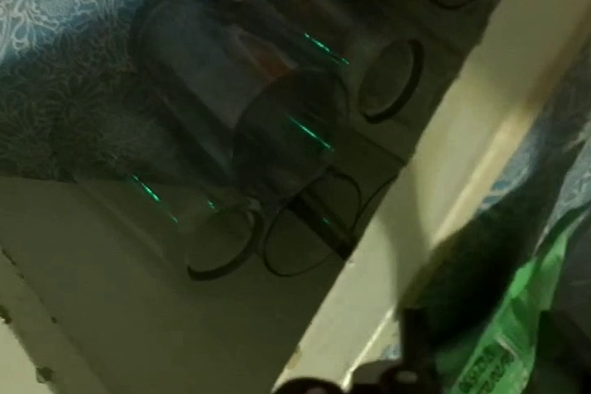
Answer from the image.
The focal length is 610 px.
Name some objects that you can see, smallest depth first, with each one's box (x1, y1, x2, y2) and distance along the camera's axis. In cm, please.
clear drinking glass: [52, 73, 263, 280], 41.7 cm
clear drinking glass: [261, 170, 363, 276], 49.1 cm

